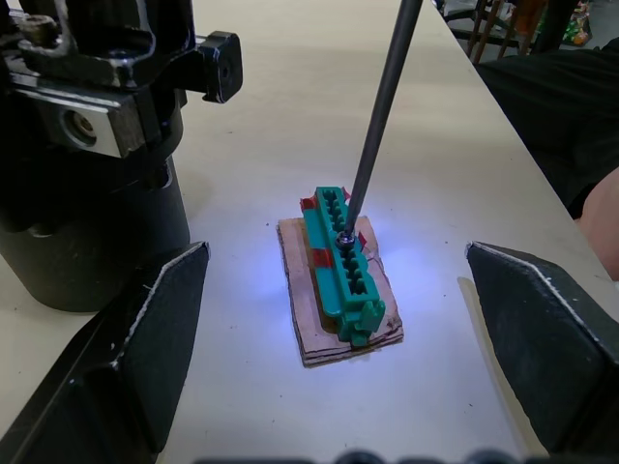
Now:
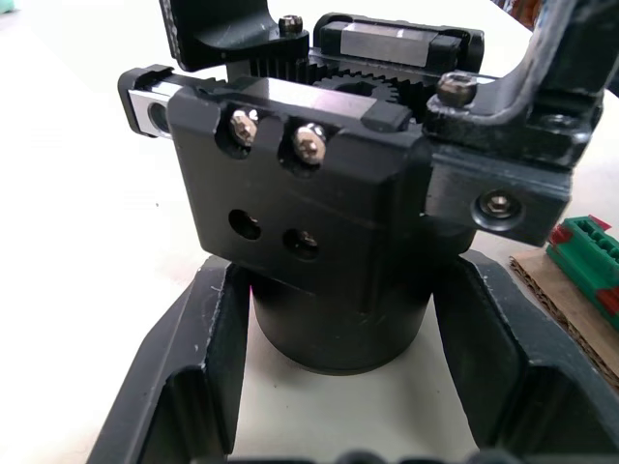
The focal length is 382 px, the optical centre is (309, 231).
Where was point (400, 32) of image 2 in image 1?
out of view
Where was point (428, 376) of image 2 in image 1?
hidden
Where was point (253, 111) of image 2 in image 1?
out of view
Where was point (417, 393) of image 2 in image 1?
hidden
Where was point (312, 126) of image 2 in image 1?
out of view
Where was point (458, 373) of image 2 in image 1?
on the gripper
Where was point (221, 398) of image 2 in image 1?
on the gripper
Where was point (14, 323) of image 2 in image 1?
out of view
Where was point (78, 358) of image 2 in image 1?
out of view
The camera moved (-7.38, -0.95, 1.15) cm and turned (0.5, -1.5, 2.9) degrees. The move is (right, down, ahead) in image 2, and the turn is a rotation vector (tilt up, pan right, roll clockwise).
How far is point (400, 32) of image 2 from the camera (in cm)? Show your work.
In image 1: out of view, so can't triangulate
Estimated depth ≈ 7.4 cm
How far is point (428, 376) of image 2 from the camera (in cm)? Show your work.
In image 1: hidden, so can't triangulate
Estimated depth ≈ 9.3 cm
